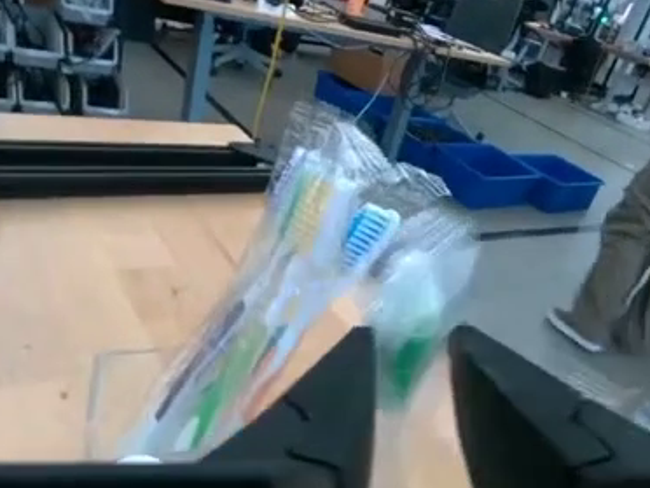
Question: In the actual world, point (500, 163) is how far from point (565, 63)? [meters]
Answer: 2.30

Question: In the actual world, point (598, 315) is how far from point (556, 158)? [meters]
Answer: 1.78

Question: In the actual world, point (34, 81) is how far from point (30, 97)? [meters]
Answer: 0.05

Question: More than 3.9 metres between the camera and point (30, 97)?
Answer: no

